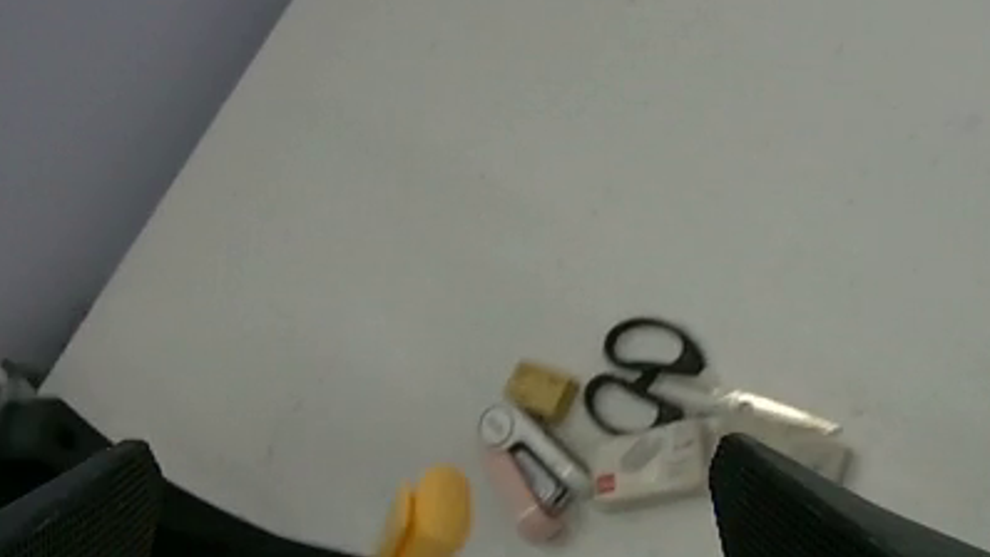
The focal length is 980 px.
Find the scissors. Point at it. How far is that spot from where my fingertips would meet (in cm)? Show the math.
Where the fingertips would meet: pixel (435, 431), depth ≈ 14.9 cm
Scissors: pixel (638, 374), depth ≈ 46.3 cm
Forward = object depth − fingertip depth = 46.3 − 14.9 = 31.4 cm
Right of the fingertips ≈ 9.2 cm
Down from the fingertips ≈ 1.1 cm
Straight-line distance = √(forward² + right² + down²) = √(31.4² + 9.2² + 1.1²) = 32.7 cm
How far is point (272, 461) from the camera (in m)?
0.586
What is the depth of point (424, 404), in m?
0.534
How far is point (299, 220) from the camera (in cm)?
65.6
